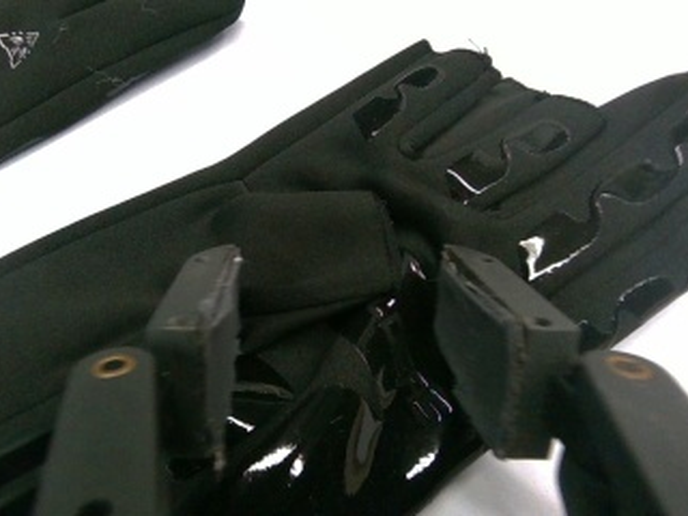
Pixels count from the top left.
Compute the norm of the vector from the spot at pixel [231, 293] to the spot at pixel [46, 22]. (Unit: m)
0.130 m

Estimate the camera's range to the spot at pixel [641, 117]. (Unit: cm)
12.8 cm

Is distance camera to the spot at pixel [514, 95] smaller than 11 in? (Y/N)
Y

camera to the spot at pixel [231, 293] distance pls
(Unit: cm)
7.9 cm

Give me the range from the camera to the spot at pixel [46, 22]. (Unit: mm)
142 mm

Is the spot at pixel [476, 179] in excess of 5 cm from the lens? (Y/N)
Y

